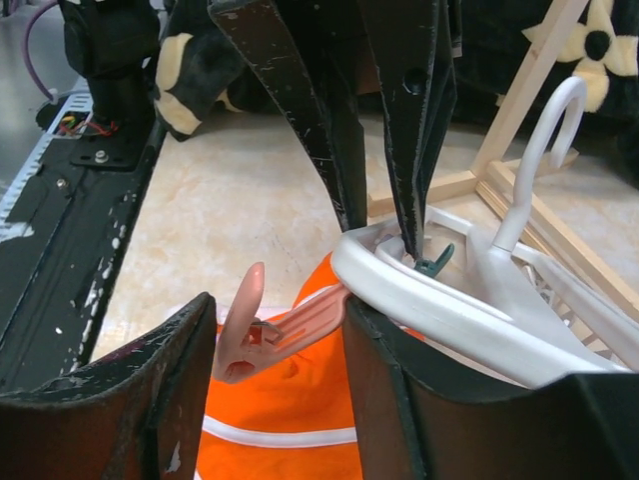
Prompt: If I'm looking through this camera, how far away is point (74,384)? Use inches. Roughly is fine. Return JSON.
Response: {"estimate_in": 3}

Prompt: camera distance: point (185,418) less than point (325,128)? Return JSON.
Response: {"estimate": true}

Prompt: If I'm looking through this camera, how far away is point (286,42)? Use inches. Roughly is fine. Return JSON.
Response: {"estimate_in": 5}

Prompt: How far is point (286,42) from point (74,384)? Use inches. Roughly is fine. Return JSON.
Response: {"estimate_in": 4}

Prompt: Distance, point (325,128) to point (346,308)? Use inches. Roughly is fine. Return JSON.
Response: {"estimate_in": 3}

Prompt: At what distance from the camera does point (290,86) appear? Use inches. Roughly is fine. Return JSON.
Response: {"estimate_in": 6}

